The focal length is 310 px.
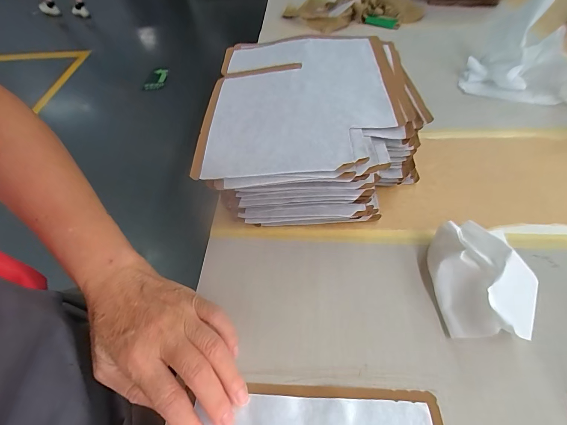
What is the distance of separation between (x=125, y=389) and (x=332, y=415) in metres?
0.156

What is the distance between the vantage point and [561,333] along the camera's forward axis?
0.260 metres

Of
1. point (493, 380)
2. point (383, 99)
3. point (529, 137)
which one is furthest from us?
point (529, 137)

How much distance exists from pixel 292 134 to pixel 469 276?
0.655ft

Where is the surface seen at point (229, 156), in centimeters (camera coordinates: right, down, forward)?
(-4.9, -5.1, 28.0)

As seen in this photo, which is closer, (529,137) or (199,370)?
(199,370)

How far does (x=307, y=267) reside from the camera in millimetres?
313

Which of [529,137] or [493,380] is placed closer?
[493,380]

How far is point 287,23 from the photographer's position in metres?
0.687

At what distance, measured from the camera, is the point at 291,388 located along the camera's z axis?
9.68 inches

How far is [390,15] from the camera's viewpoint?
672 mm

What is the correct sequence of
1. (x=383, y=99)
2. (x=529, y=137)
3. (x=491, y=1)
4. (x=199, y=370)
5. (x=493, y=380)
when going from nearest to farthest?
(x=199, y=370) < (x=493, y=380) < (x=383, y=99) < (x=529, y=137) < (x=491, y=1)

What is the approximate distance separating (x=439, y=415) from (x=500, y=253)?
0.455 ft

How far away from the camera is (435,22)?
25.10 inches

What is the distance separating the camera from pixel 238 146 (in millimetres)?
285

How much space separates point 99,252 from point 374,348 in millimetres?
250

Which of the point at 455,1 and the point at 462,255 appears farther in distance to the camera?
the point at 455,1

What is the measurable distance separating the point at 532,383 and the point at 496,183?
0.742 feet

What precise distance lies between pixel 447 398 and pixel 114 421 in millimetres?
277

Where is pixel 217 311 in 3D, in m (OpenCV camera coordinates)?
(-0.054, 0.081, 0.253)

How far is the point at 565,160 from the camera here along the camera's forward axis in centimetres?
38.7

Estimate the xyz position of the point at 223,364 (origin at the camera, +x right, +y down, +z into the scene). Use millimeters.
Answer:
(-45, 115, 234)

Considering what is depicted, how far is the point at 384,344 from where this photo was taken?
0.864ft
